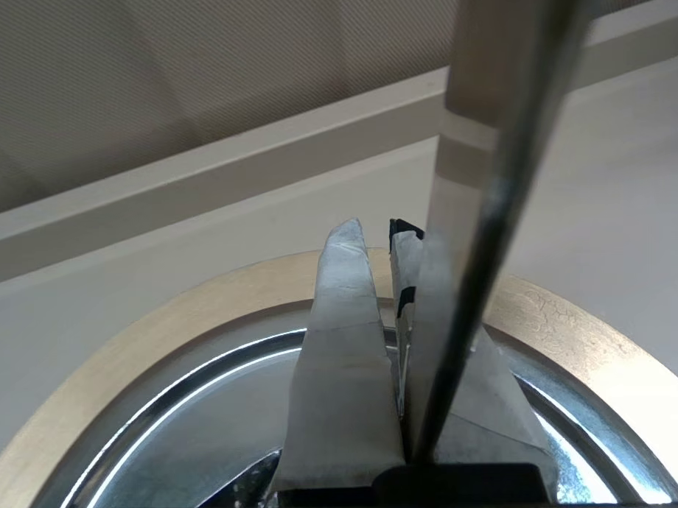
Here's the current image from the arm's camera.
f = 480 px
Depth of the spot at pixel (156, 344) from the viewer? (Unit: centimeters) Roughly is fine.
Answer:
19
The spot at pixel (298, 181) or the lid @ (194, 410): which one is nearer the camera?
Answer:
lid @ (194, 410)
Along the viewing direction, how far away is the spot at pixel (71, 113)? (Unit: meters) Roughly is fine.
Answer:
0.20
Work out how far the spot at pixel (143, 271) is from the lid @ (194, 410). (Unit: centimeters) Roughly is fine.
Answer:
7
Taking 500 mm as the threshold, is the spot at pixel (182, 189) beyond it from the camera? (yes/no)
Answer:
no
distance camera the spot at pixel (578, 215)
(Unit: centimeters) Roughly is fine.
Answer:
21
